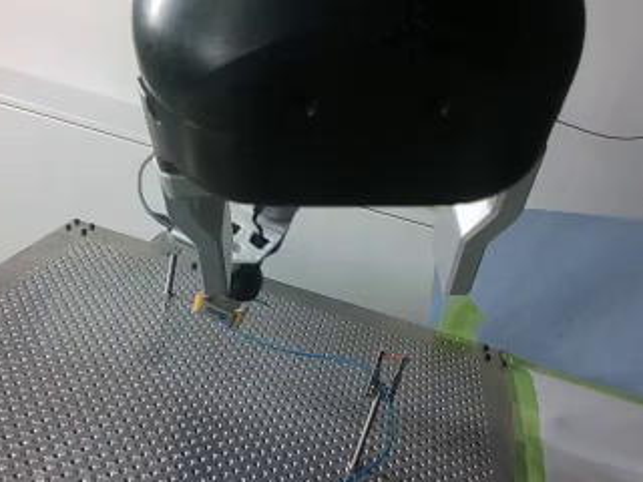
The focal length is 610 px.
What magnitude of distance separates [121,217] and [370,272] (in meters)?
0.692

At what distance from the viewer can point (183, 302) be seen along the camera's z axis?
95.7 cm

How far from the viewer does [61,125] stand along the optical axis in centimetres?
156.2

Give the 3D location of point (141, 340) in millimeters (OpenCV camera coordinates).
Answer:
(-251, 139, 839)

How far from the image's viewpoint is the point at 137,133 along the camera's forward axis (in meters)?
1.556

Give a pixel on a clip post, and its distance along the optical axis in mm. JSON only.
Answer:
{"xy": [378, 400], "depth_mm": 688}

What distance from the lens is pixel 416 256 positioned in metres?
1.523

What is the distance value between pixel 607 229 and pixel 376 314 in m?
0.651

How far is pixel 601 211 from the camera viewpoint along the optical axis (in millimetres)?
1585

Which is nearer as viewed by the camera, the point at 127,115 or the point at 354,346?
the point at 354,346

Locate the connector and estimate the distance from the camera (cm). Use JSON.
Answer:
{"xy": [220, 308], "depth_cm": 76.5}

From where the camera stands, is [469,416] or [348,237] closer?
[469,416]

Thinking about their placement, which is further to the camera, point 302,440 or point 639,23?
point 639,23

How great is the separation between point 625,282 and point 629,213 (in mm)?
346

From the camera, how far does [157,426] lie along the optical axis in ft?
2.292

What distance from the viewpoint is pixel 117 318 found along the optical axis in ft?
2.867

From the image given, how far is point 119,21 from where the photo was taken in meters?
1.654

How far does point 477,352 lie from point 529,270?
1.223 feet

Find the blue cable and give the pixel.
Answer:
(298, 352)

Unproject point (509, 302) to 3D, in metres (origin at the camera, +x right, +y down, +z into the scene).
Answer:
(0.391, 0.128, 1.295)
